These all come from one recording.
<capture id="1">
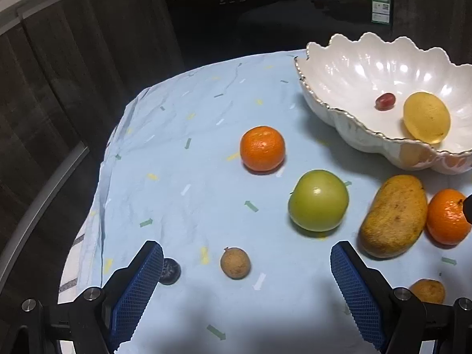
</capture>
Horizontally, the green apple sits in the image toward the right.
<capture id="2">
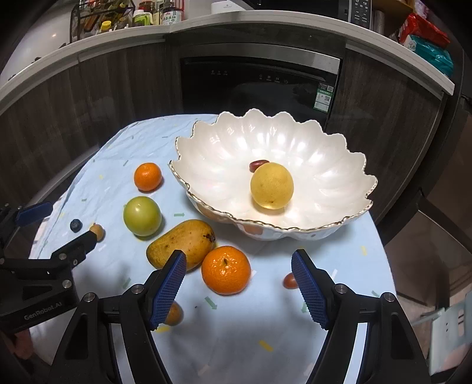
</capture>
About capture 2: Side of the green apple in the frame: left.
